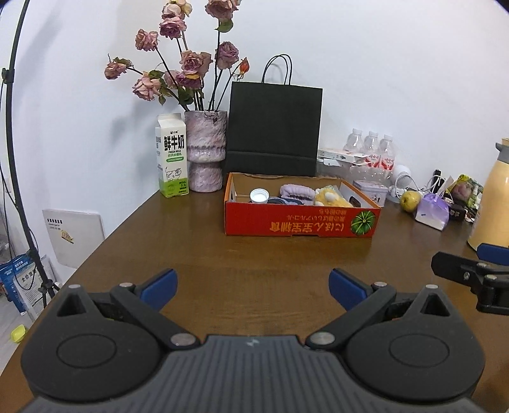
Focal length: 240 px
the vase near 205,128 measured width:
11 centimetres
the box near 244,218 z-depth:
45 centimetres
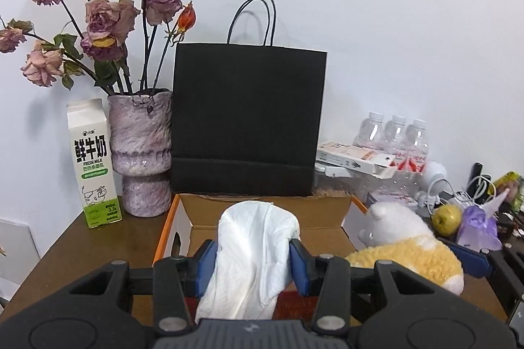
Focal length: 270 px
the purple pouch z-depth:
39 centimetres
